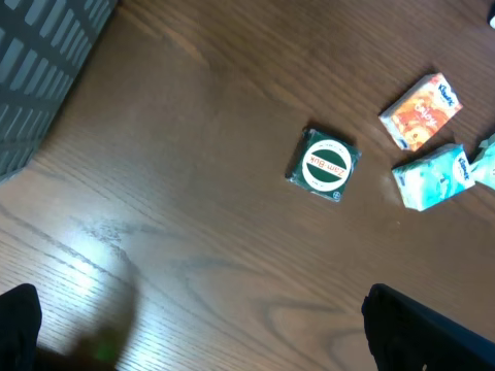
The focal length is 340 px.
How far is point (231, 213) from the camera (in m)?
0.39
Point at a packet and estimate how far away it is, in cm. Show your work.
Pixel: (434, 178)
Edges: (425, 158), (444, 199)
Apparent span = √((444 − 425)² + (199 − 158)²) = 45 px
Real span ≈ 5.2 cm
Depth = focal length × real span / apparent span = 340 × 5.2 / 45 = 39.3 cm
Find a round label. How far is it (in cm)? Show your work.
Pixel: (326, 161)
Edges: (326, 139), (326, 191)
Apparent span = 191 − 139 = 52 px
Real span ≈ 5.6 cm
Depth = focal length × real span / apparent span = 340 × 5.6 / 52 = 36.6 cm
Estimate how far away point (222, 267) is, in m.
0.39
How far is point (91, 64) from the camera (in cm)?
35.4
